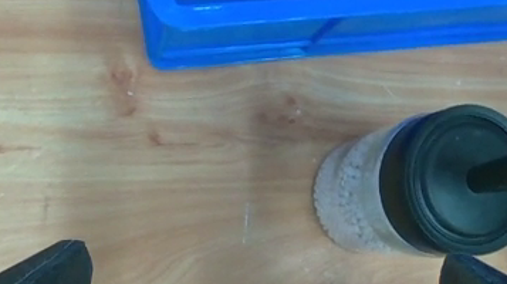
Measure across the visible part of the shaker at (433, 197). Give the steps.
Real size ≈ 5.6 cm
Edge pixels: (433, 114), (433, 254)
Size in the image = 254 − 114 = 140 px
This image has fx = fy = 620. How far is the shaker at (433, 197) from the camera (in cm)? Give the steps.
Depth = focal length × real size / size in the image = 620 × 5.6 / 140 = 24.8 cm
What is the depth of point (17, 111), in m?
0.305
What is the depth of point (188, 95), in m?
0.328
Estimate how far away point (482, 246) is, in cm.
24.3
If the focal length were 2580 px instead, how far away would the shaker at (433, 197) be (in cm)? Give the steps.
Depth = focal length × real size / size in the image = 2580 × 5.6 / 140 = 103.2 cm
